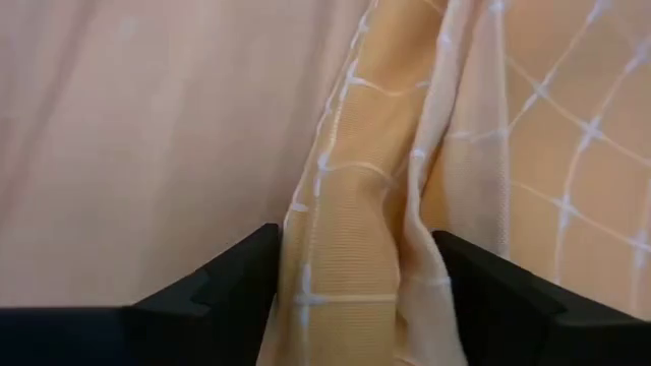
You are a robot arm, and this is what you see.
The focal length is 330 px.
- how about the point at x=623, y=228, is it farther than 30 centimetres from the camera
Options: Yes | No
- No
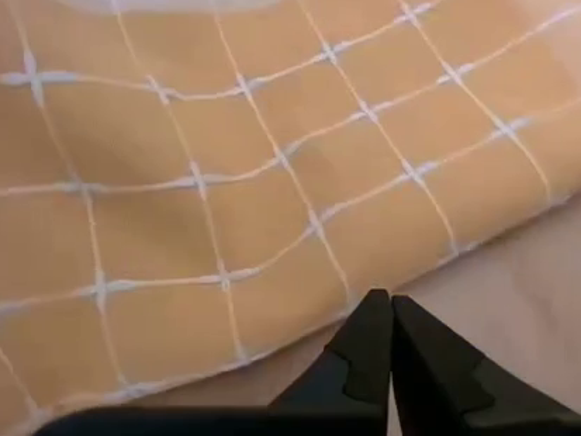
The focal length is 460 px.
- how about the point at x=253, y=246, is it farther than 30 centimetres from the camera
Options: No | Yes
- No
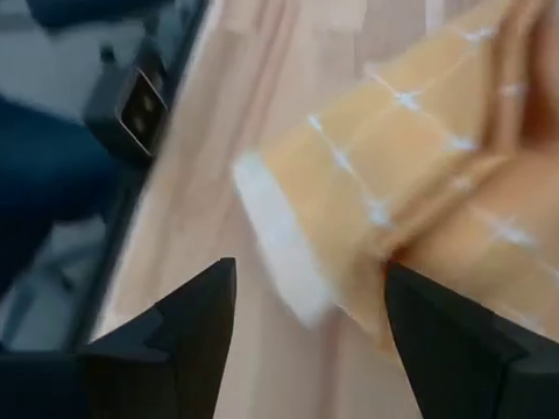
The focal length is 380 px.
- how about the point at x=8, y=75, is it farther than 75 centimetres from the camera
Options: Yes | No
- Yes
